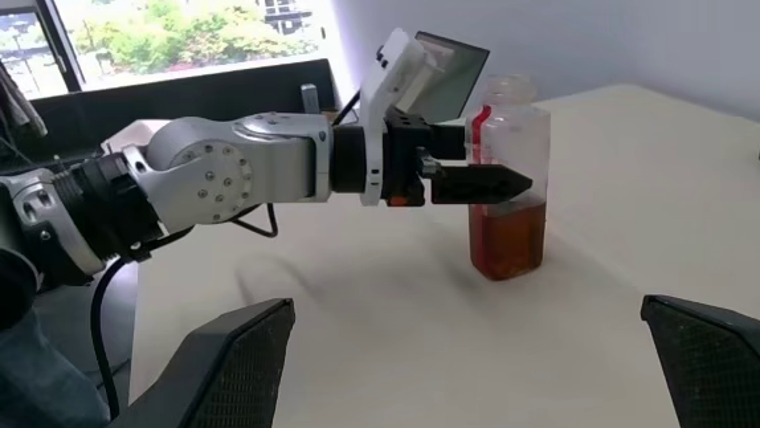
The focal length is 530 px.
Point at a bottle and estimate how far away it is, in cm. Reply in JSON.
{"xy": [507, 133], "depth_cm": 36.8}
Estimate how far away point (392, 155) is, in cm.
36.9
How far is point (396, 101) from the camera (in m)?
0.36
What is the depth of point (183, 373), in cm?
6.8
